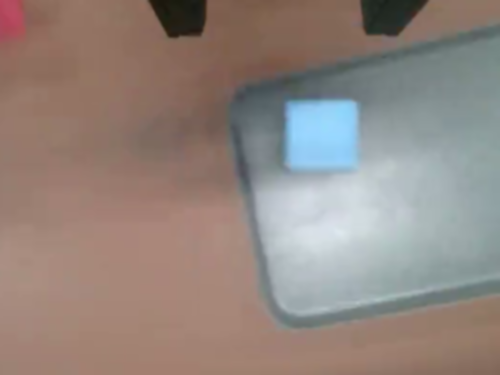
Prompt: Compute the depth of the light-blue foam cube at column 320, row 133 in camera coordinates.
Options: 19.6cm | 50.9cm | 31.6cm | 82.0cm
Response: 31.6cm

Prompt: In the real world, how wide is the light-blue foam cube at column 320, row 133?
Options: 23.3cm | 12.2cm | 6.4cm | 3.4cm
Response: 6.4cm

